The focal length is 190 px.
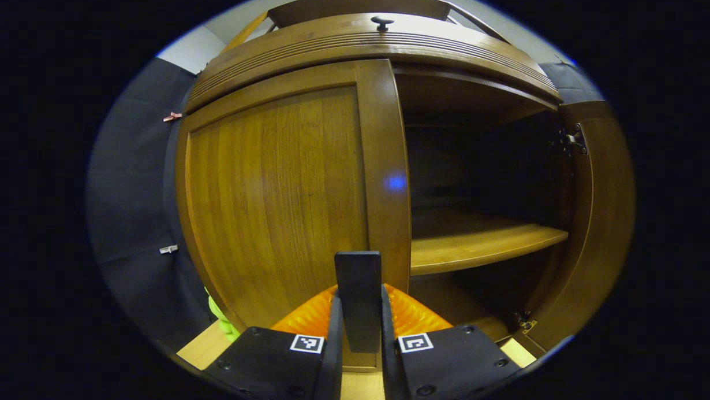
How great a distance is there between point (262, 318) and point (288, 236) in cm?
15.8

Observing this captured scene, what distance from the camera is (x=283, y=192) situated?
0.487ft

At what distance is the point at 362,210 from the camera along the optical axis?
144mm

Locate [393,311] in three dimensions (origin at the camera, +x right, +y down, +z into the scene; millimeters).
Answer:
(23, 77, 92)

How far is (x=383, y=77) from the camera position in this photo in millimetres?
126

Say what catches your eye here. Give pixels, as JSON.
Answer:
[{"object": "shelf", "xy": [487, 245]}, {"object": "cabinet", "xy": [371, 45]}]

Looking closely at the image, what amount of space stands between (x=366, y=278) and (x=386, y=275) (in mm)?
44

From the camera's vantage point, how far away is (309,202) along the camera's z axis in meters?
0.147

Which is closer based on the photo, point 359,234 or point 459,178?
point 359,234

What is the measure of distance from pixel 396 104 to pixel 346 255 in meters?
0.135

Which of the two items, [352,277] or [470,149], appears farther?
[470,149]

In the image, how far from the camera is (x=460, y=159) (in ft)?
1.569

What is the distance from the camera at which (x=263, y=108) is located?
140 mm

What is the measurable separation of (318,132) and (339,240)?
4.04 inches

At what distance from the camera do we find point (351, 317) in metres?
0.112

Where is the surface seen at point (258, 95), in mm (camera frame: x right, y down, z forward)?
(-95, -117, 136)

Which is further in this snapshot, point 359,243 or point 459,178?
point 459,178

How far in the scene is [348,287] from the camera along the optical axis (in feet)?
0.366
